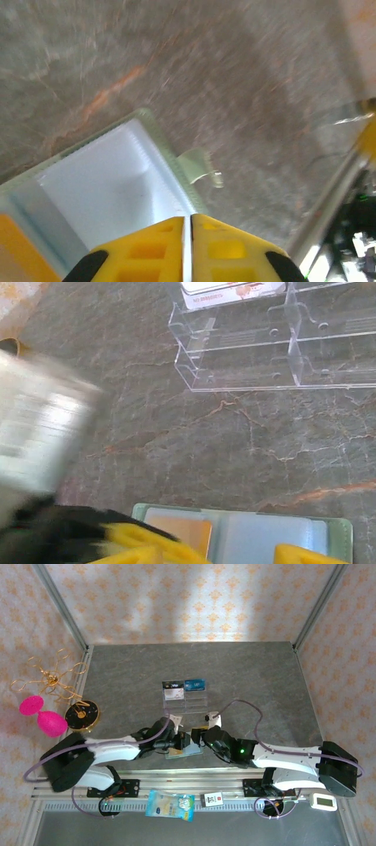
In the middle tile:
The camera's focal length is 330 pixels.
How far is the gold card located at (187, 533) from the end effector fingertips? Give it in mm. Digits only. 141
